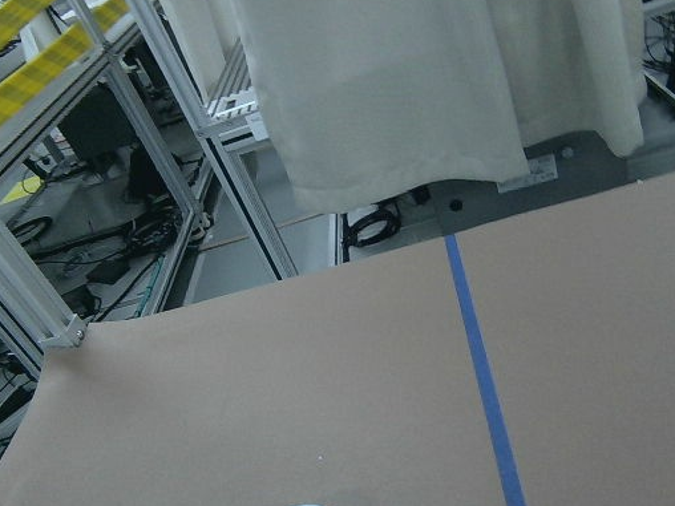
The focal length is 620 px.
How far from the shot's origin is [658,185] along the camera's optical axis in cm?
51.6

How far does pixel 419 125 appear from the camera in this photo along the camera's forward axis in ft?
3.69

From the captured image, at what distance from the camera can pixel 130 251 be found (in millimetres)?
2423

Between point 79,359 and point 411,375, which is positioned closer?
point 411,375

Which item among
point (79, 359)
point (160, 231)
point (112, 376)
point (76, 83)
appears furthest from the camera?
point (160, 231)

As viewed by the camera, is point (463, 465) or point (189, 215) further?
point (189, 215)

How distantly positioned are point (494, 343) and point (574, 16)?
78.5 cm

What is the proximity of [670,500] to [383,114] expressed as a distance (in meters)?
0.88

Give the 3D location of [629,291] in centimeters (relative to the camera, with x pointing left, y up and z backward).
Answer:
(-20.6, -2.7, -43.5)

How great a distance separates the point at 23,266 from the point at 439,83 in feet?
2.44

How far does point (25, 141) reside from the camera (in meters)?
1.64

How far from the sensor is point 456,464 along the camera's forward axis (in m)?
0.37

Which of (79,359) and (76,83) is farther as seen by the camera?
(76,83)

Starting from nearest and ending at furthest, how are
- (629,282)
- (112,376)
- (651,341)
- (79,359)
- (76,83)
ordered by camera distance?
(651,341)
(629,282)
(112,376)
(79,359)
(76,83)

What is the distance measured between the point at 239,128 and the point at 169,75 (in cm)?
15.2

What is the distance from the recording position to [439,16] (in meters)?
0.99

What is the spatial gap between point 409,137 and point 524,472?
85.4cm

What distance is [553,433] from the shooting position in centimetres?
36.8

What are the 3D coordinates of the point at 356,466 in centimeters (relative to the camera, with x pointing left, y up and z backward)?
(-1.2, -13.8, -39.8)

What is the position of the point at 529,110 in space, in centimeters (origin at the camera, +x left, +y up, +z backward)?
(-34.7, 25.7, -111.9)

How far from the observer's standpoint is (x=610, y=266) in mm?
462

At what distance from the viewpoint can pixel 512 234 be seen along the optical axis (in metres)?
0.53

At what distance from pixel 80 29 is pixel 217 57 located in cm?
102.0
